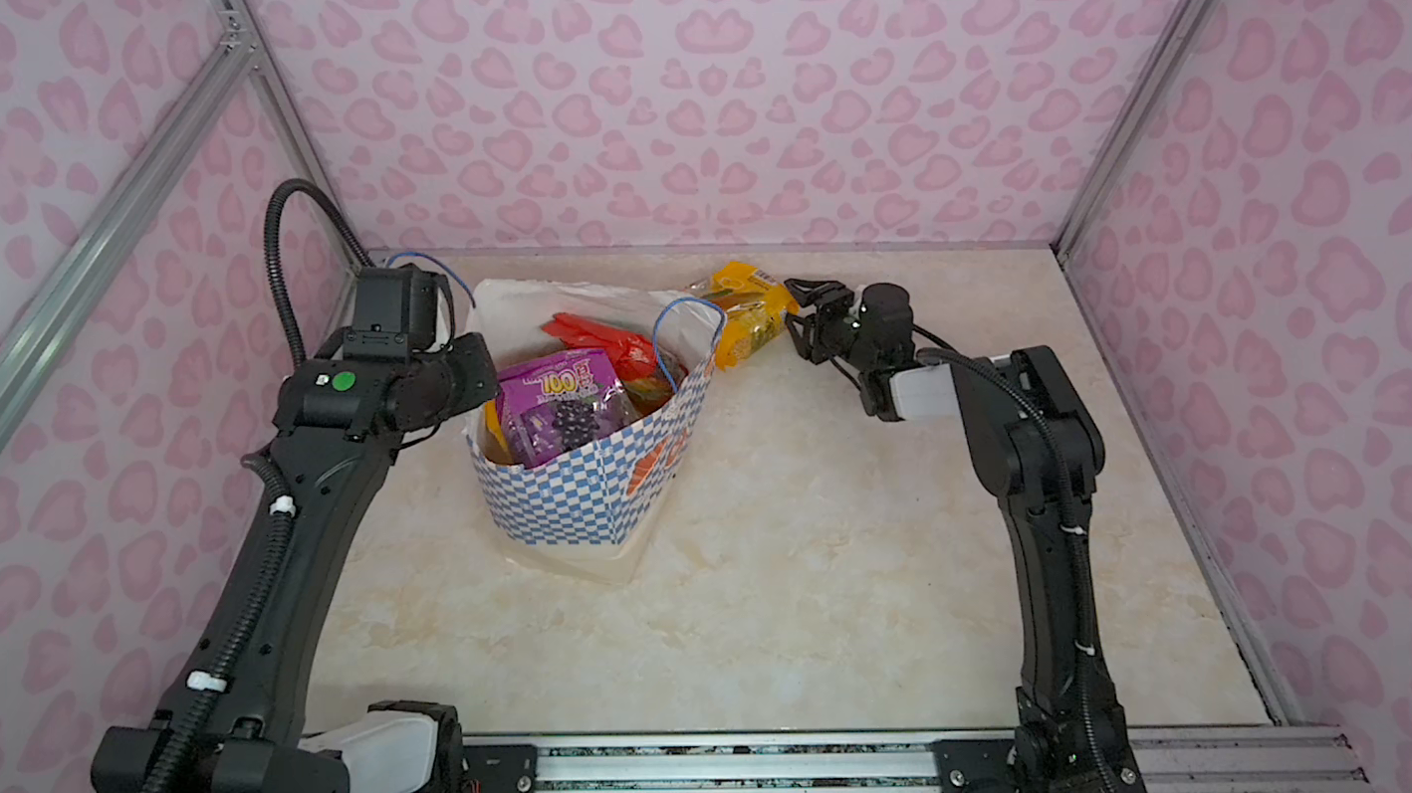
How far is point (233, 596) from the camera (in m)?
0.423
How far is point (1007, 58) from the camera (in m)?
1.014
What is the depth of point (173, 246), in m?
0.843
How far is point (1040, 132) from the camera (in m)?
1.106
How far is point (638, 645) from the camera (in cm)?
83.8
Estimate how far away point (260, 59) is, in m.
0.950
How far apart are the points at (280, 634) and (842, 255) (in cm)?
100.6
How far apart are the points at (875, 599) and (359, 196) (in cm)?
94.7
